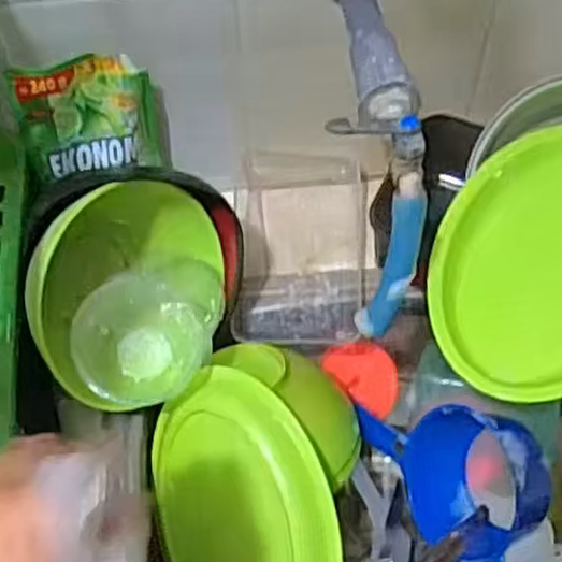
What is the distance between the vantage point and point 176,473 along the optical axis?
0.609 meters

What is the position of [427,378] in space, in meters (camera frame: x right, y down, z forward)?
(0.119, 0.081, 0.640)

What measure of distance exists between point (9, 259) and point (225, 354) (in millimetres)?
185

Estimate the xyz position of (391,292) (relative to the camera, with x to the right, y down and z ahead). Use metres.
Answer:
(0.073, 0.009, 0.519)

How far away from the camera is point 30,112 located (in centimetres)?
63.3

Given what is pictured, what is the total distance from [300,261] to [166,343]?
15.1 centimetres

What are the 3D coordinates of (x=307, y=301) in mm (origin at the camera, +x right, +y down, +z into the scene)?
(24, 20, 704)

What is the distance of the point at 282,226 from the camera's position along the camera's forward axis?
74.7 centimetres

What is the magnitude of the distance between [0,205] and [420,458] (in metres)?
0.387

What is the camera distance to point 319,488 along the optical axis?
0.576 metres

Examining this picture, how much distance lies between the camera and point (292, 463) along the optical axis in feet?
1.892

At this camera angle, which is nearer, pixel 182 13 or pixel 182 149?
pixel 182 13

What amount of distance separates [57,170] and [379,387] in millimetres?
348

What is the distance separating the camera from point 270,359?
2.119ft

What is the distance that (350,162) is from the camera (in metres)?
0.735

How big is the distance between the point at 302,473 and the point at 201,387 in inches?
4.18

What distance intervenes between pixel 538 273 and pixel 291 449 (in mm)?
221

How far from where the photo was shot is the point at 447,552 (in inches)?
22.43

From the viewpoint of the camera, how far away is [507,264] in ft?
1.887

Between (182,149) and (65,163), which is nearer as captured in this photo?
(65,163)
